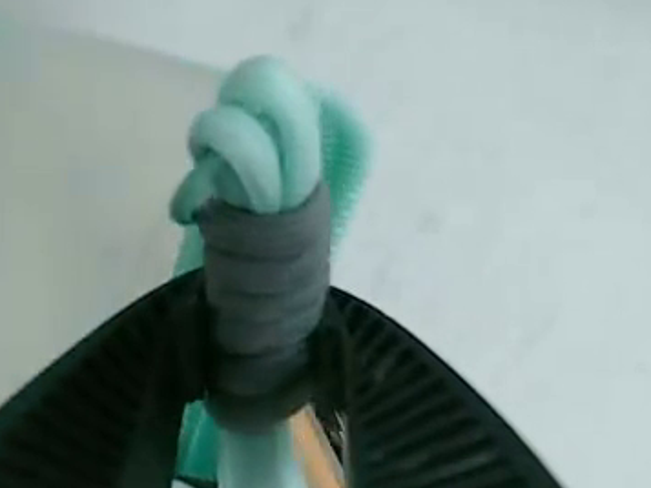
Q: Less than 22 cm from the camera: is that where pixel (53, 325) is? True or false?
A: False
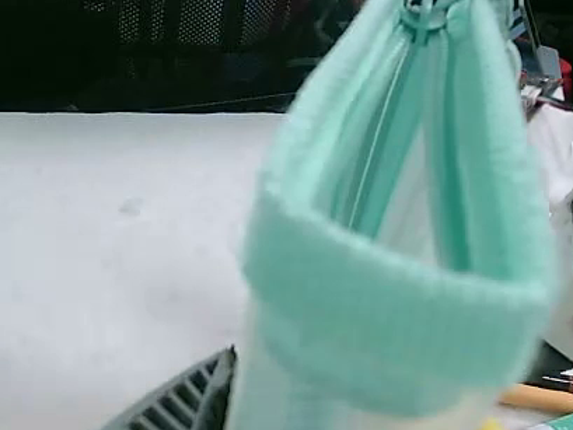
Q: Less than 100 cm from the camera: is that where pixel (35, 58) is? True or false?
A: True
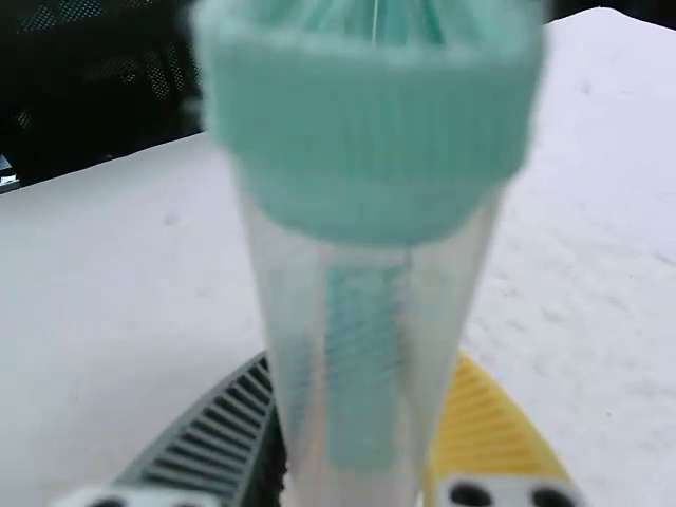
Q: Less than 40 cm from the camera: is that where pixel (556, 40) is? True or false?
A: False
